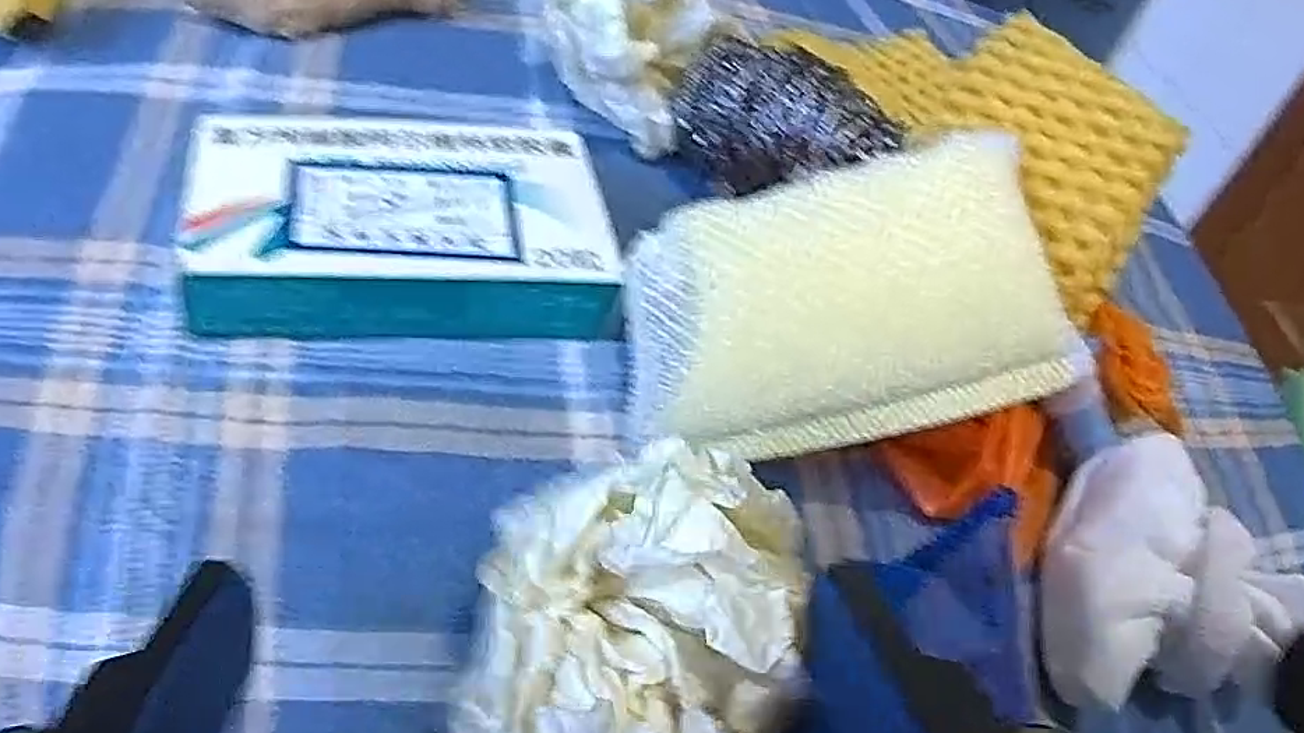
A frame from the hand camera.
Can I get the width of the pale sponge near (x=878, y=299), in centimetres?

I'd estimate 5.2 centimetres.

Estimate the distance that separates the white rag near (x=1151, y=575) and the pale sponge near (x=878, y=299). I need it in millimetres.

About 90 millimetres.

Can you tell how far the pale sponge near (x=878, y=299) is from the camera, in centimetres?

15.1 centimetres.

